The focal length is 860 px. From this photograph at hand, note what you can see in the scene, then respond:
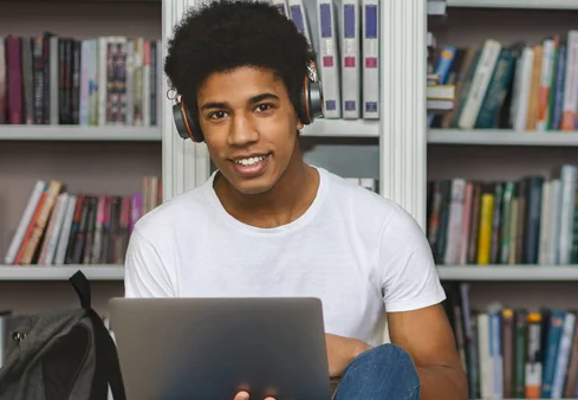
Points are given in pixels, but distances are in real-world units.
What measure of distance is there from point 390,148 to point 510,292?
760 mm

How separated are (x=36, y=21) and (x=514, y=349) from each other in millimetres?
1636

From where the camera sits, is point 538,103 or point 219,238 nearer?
point 219,238

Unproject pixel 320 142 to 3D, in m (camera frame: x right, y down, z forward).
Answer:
(0.08, -0.14, 2.10)

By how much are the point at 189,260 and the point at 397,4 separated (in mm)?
987

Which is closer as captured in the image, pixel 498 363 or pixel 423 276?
pixel 423 276

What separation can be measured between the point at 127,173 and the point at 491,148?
42.3 inches

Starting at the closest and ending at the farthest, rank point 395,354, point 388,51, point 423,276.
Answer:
point 395,354, point 423,276, point 388,51

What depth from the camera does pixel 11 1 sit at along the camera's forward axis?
2432mm

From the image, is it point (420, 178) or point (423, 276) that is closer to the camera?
point (423, 276)

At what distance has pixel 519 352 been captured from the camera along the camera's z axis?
237 centimetres

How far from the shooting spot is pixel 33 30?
8.03 feet

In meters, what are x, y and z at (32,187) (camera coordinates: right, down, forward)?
(-0.75, -0.04, 2.47)

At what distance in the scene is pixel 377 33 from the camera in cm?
206

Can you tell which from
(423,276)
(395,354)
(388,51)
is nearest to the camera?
(395,354)

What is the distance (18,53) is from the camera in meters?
2.22

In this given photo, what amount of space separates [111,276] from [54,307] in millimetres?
356

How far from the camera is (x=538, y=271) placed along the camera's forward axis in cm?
231

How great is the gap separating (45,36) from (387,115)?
93cm

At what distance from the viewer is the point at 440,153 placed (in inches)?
100.0

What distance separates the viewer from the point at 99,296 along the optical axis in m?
2.46

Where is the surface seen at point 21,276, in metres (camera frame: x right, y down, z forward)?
(-0.70, 0.20, 2.21)

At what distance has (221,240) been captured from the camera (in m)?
1.36
